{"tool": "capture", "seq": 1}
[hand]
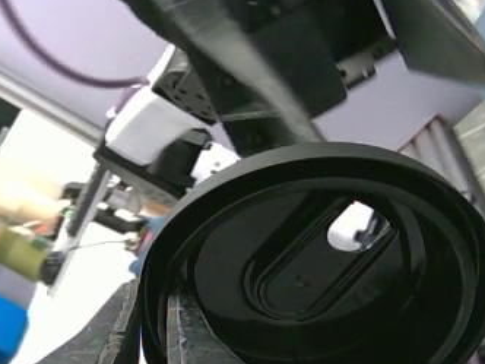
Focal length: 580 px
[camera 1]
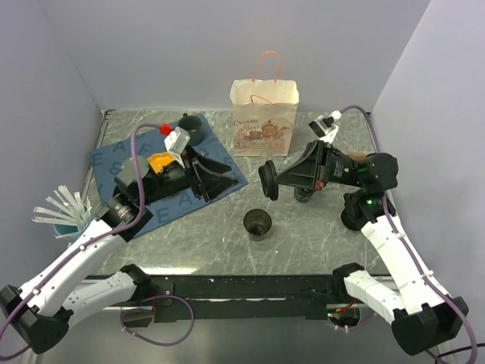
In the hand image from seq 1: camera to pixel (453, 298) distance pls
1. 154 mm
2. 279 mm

1

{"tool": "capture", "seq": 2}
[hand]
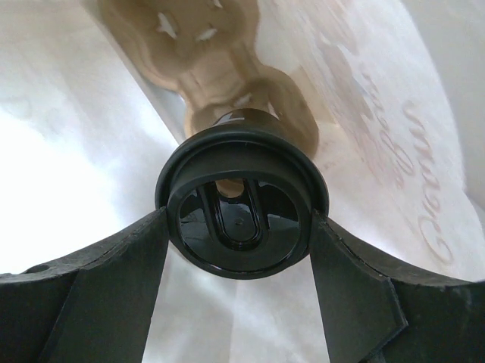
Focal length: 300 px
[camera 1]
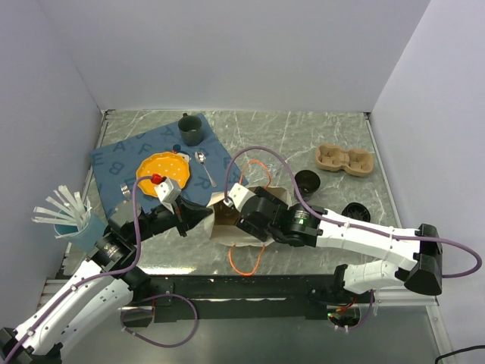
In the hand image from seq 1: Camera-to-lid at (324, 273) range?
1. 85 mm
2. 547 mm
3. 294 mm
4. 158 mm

4

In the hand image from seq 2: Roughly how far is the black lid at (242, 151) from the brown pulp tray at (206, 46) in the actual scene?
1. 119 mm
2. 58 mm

1

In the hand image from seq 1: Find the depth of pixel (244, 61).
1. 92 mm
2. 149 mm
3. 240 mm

3

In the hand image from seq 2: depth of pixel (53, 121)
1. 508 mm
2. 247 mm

2

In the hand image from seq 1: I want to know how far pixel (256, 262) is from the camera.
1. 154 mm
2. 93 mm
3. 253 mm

1

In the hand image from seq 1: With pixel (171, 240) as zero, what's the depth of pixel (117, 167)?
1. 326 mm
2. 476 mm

2

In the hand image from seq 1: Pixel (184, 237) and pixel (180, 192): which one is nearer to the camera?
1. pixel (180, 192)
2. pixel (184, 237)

2

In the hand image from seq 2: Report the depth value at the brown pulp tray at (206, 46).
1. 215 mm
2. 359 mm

1

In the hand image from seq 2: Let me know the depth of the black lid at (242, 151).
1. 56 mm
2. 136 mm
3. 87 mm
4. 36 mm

2

